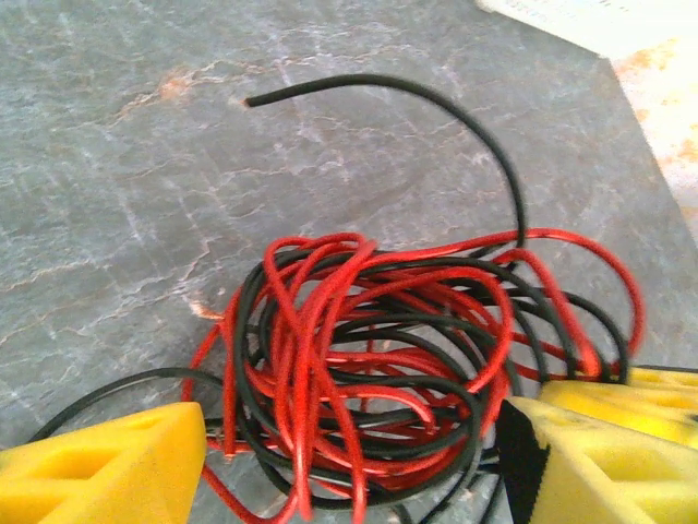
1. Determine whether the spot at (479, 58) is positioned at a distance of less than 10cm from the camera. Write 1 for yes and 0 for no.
0
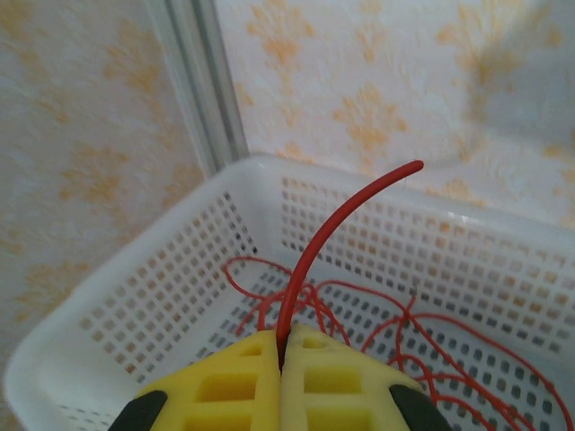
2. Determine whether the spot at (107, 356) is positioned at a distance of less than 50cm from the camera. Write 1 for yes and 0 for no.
1
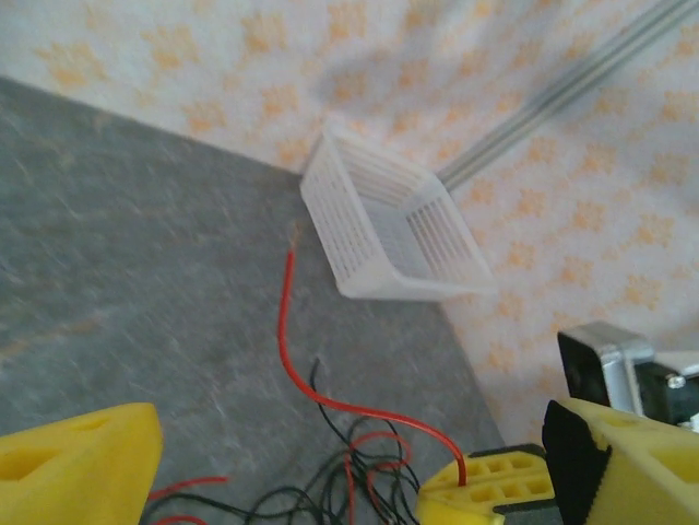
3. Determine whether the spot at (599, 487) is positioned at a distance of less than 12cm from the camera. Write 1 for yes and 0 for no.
1
